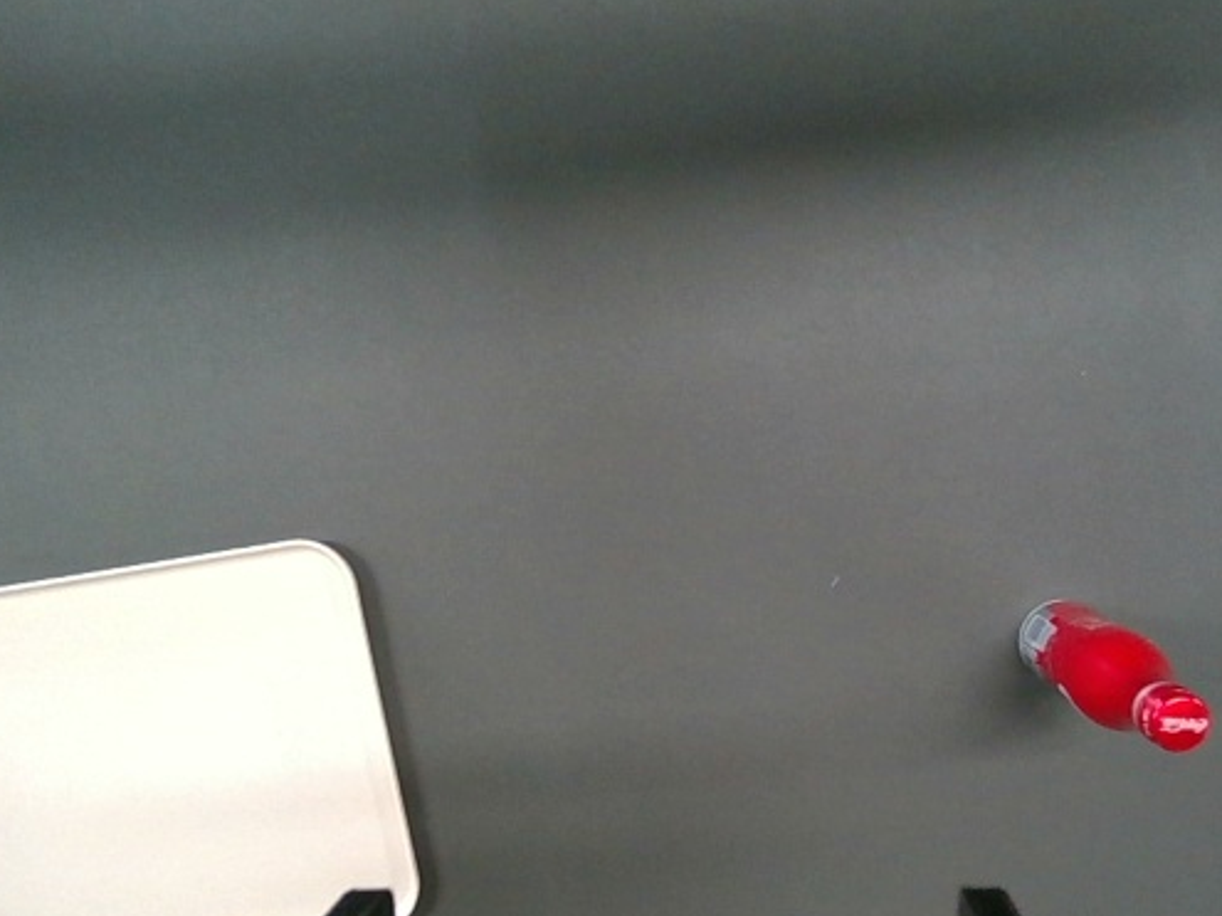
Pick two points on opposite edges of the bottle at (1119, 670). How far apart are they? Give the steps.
Physical span ≈ 4.7 cm
Edge pixels: (1092, 717), (1139, 638)
Apparent span = √((1139 - 1092)² + (717 - 638)²) = 92 px
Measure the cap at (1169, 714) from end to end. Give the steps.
Physical span ≈ 3.3 cm
Edge pixels: (1144, 689), (1200, 745)
Apparent span = √((1200 - 1144)² + (745 - 689)²) = 79 px
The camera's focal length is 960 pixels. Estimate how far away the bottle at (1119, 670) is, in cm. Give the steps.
Distance from the camera = focal length × physical span / apparent span = 960 × 4.7 / 92 = 49.0 cm
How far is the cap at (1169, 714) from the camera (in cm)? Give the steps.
Distance from the camera = focal length × physical span / apparent span = 960 × 3.3 / 79 = 40.1 cm
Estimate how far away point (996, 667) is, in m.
0.605
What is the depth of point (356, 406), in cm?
59.7
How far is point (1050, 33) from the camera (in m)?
0.560
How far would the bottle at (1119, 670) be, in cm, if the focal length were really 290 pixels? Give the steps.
Distance from the camera = focal length × physical span / apparent span = 290 × 4.7 / 92 = 14.8 cm
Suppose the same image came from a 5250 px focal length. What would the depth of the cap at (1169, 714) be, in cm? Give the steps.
Distance from the camera = focal length × physical span / apparent span = 5250 × 3.3 / 79 = 219.3 cm
